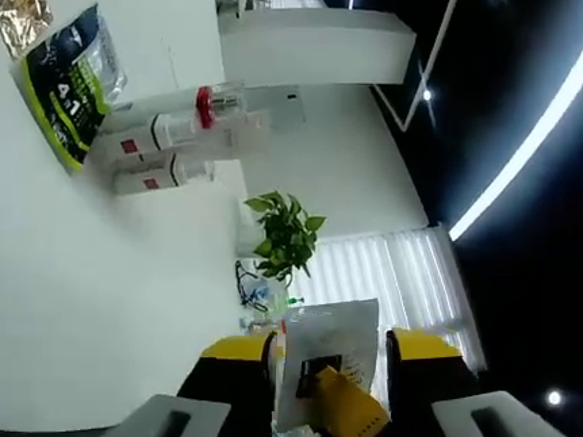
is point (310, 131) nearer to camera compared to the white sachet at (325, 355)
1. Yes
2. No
2.
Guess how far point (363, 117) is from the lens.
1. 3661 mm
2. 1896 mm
1.
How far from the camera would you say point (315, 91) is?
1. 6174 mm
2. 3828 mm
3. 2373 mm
2.
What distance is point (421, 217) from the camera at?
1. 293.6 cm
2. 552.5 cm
1.
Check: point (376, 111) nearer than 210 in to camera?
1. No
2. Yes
2.
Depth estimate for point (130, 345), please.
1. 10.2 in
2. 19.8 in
1.
